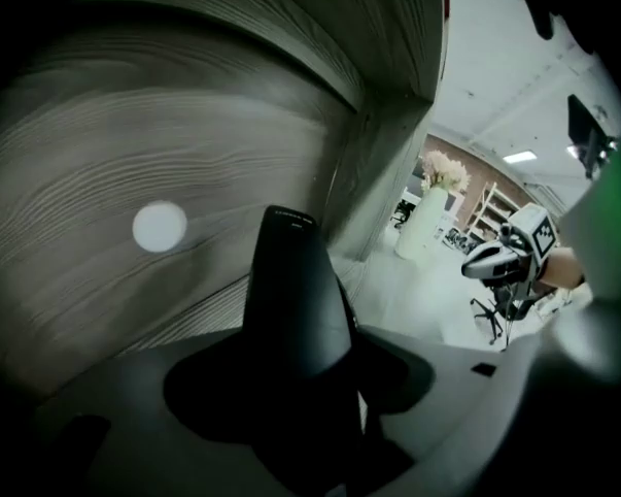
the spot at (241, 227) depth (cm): 18.5
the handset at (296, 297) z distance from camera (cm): 9.1
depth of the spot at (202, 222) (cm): 13.7
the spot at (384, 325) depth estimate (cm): 21.2
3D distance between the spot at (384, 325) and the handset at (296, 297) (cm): 19.4
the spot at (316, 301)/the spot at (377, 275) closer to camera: spot at (316, 301)
